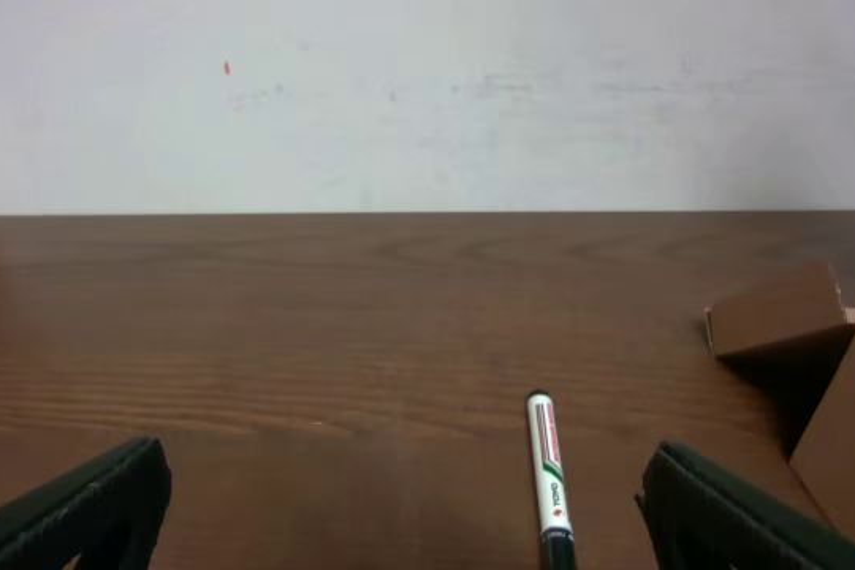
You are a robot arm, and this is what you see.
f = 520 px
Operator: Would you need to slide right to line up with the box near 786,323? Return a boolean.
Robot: true
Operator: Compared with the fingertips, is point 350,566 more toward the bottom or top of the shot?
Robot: bottom
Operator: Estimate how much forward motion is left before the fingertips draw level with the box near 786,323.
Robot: 18.7 cm
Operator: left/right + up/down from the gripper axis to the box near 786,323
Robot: right by 22.5 cm and down by 7.8 cm
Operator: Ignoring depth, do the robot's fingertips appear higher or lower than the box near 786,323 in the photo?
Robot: lower
